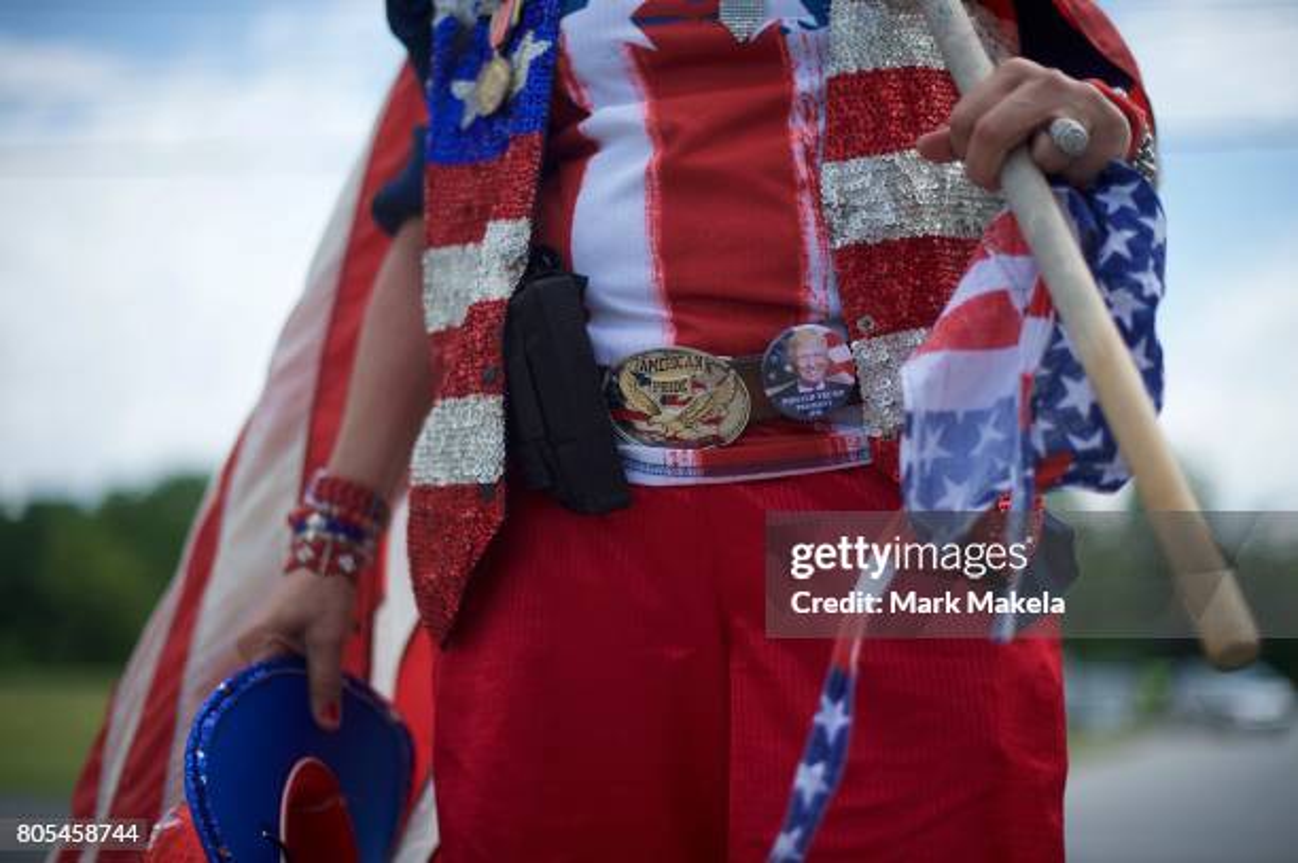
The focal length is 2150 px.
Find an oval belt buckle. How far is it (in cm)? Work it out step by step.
Position in the image: (677, 399)
Edge pixels: (605, 391), (749, 408)
Size in the image = √((749 - 605)² + (408 - 391)²) = 145 px
Real size ≈ 8.9 cm
Depth = focal length · real size / size in the image = 2150 · 8.9 / 145 = 132.0 cm
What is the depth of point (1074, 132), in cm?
112.2
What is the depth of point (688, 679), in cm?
130.3
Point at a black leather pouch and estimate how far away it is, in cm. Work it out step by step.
Position in the image: (558, 393)
Edge pixels: (533, 251), (582, 512)
Size in the image = √((582 - 533)² + (512 - 251)²) = 266 px
Real size ≈ 16.5 cm
Depth = focal length · real size / size in the image = 2150 · 16.5 / 266 = 133.4 cm
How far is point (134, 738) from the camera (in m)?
1.825
